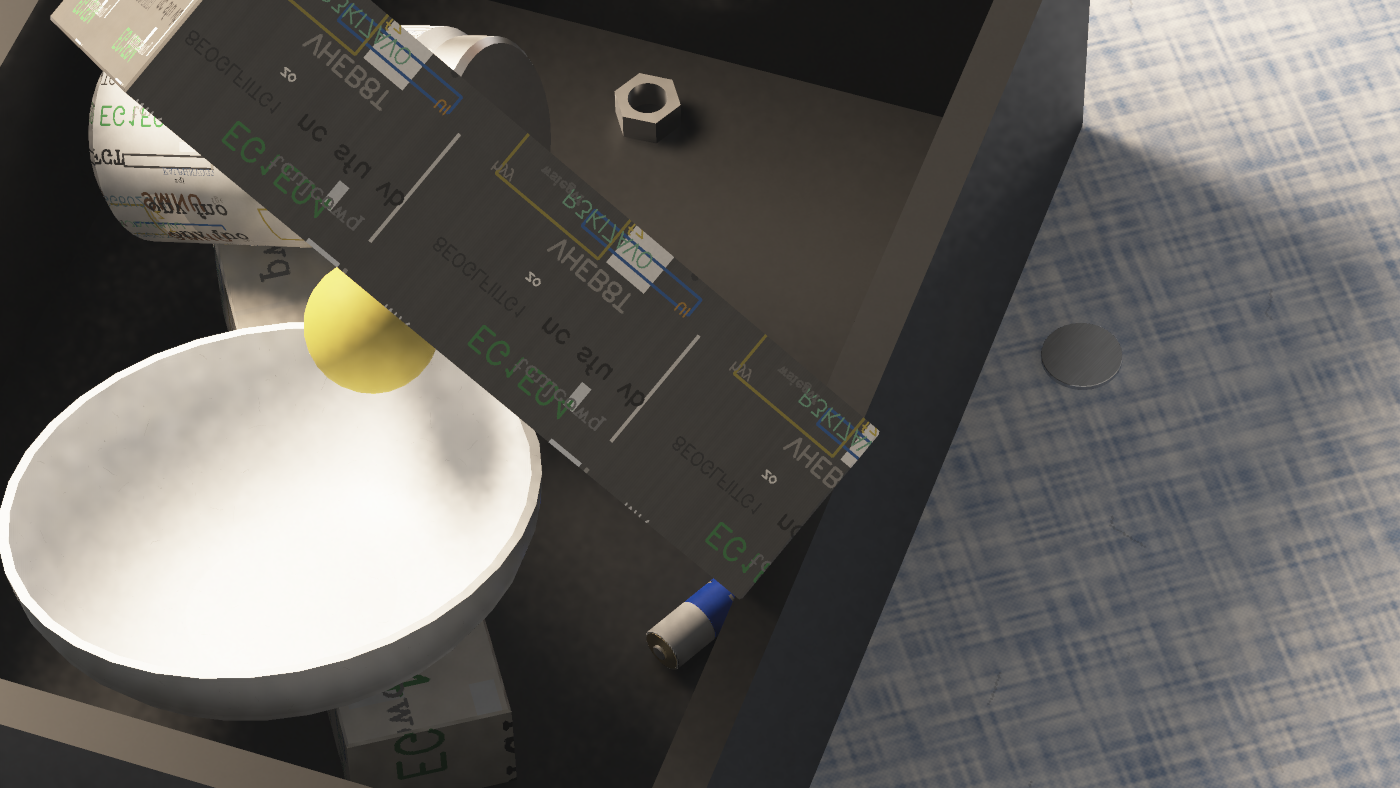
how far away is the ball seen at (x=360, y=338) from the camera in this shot 157 cm
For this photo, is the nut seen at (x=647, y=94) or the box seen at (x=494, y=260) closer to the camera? the box
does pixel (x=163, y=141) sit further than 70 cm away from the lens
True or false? true
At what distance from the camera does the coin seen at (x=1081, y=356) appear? 170 cm
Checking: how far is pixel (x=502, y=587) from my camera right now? 153 cm
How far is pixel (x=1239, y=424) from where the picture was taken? 168 cm
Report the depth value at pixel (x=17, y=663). 163 cm
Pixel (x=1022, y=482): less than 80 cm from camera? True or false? false
